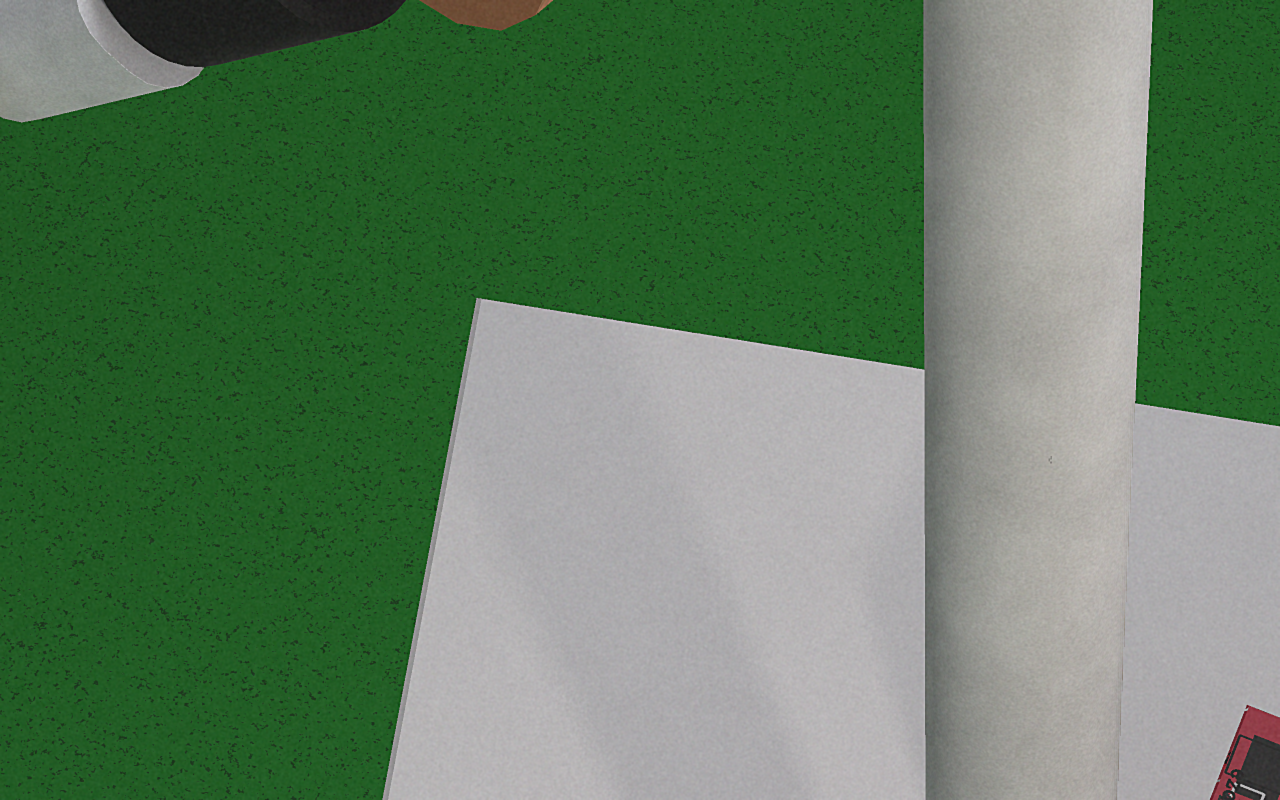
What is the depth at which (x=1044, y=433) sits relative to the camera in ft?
3.033

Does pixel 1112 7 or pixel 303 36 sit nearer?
pixel 1112 7

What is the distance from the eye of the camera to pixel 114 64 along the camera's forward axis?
1.050 meters

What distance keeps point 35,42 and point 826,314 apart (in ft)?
4.780

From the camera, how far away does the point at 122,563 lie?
230.0 cm

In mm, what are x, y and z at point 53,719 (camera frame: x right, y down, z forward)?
(-322, 175, 2224)

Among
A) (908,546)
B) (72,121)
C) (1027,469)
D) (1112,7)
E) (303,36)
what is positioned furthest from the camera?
(72,121)

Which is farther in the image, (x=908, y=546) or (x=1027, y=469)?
(x=908, y=546)

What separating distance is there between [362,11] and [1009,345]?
0.212 meters

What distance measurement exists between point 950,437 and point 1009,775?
0.352ft

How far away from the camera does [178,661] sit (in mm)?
2259

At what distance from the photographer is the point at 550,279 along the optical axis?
8.140ft

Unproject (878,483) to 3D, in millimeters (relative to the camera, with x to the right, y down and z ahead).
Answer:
(88, 31, 1496)

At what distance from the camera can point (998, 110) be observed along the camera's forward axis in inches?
34.03

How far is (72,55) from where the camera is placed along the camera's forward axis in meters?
1.054

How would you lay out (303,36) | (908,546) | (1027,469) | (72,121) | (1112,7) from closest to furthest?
(1112,7), (1027,469), (303,36), (908,546), (72,121)

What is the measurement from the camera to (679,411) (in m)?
1.508

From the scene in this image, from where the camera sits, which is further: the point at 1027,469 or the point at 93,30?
the point at 93,30

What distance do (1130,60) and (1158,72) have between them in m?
1.822

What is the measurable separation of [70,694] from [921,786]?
3.037 ft

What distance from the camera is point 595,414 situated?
4.929 feet

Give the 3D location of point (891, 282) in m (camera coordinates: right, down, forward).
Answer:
(0.156, -0.073, 2.512)

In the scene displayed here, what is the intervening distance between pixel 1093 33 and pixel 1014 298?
73mm
